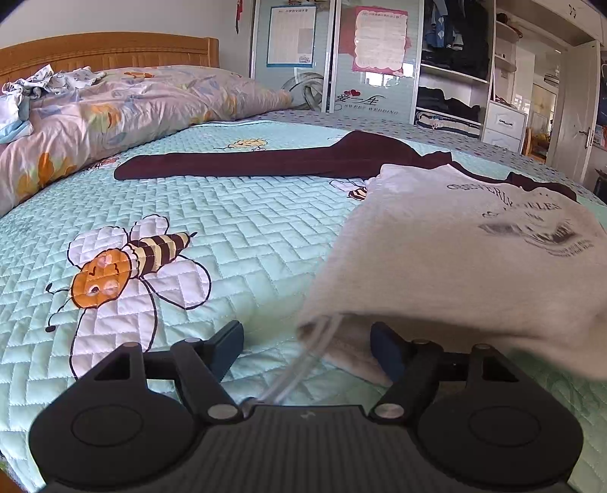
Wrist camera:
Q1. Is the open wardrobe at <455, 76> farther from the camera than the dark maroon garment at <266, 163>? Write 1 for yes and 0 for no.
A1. 1

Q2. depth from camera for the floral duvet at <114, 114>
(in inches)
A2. 19.0 in

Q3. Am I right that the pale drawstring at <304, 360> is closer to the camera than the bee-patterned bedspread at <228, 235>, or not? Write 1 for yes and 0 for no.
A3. 1

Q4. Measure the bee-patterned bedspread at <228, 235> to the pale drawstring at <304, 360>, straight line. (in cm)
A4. 13.9 cm

